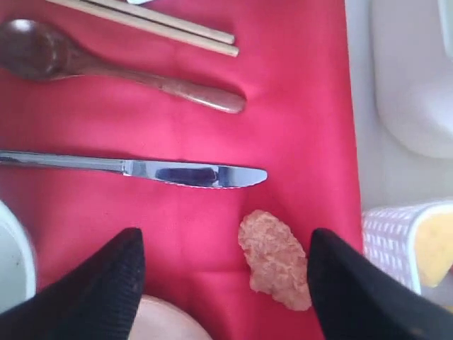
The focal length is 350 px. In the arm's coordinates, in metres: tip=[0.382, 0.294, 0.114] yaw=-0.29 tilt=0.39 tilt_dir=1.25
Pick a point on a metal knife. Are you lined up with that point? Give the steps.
Metal knife: at (187, 173)
Spot straight below the gripper: (221, 209)
Error right in the picture ≈ -0.024 m
Error up in the picture ≈ 0.025 m
Picture right, in the arm's axes = (cos(yaw), sin(yaw)) = (cos(-0.29), sin(-0.29)) = (0.958, -0.286)
Picture up, in the arm's axes = (-sin(yaw), cos(yaw)) = (0.286, 0.958)
Move = error right * picture right + error up * picture up = -0.024 * (0.958, -0.286) + 0.025 * (0.286, 0.958) = (-0.016, 0.031) m
New position = tip + move = (0.382, 0.294) + (-0.016, 0.031) = (0.366, 0.325) m
Length of the move = sqrt((-0.016)^2 + 0.031^2) = 0.035 m
Lined up (within 0.02 m)? 0.035 >= 0.02, so no
